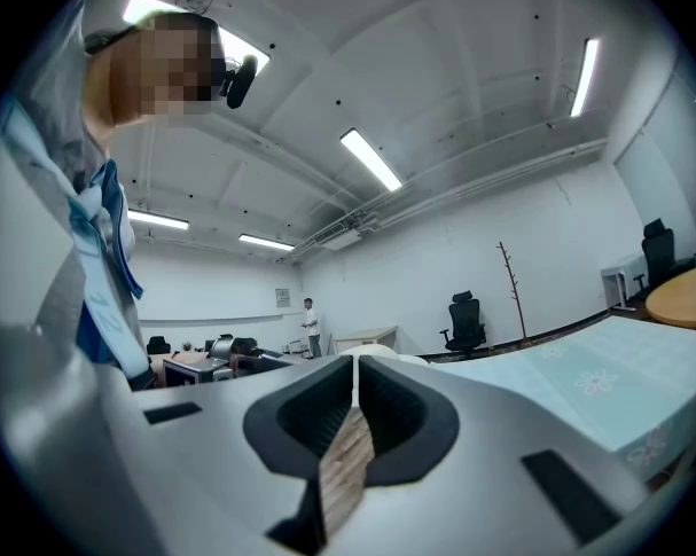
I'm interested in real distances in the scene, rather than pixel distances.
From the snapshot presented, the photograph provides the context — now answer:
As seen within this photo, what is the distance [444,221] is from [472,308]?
160.0 cm

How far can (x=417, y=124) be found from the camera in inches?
73.70

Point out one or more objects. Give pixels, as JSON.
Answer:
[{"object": "person", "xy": [310, 321]}]

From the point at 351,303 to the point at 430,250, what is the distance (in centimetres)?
202.9

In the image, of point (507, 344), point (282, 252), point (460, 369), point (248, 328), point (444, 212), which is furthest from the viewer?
point (282, 252)

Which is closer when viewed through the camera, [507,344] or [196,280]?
[507,344]

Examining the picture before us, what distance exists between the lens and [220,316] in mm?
3218

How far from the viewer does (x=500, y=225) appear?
218.5 centimetres

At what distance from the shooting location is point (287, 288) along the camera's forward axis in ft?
15.28

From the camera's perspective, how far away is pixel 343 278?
4111 millimetres

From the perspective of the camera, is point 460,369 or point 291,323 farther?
point 291,323

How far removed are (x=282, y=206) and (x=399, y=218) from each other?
2.17 meters

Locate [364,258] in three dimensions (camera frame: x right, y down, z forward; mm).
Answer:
(356, -431, 3801)

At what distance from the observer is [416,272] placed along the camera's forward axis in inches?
120.21

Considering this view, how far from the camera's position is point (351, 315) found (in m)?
3.88

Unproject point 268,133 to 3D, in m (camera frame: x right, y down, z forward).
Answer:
(-1.005, -1.796, 1.677)

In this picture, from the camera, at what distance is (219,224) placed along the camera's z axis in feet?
9.59

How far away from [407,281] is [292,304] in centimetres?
312.1
